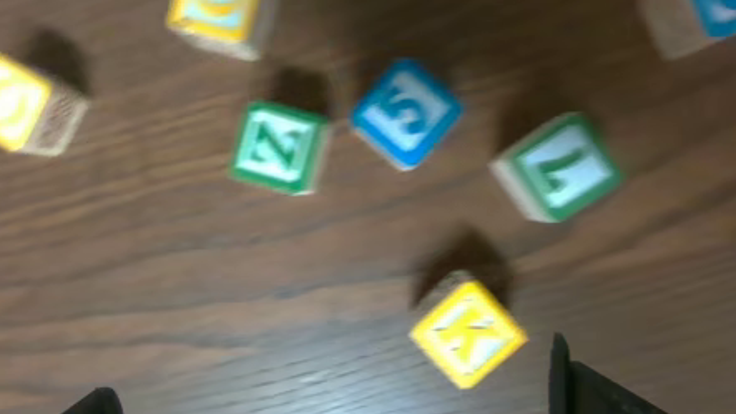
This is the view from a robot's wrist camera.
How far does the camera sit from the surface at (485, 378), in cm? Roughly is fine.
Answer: 23 centimeters
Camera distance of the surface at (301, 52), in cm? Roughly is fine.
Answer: 23 centimeters
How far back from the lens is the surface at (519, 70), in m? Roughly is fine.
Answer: 0.23 meters
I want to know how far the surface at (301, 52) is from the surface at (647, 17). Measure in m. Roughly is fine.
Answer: 0.14 meters
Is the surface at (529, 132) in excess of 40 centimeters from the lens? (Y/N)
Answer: N
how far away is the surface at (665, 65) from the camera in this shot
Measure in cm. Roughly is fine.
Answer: 23 centimeters
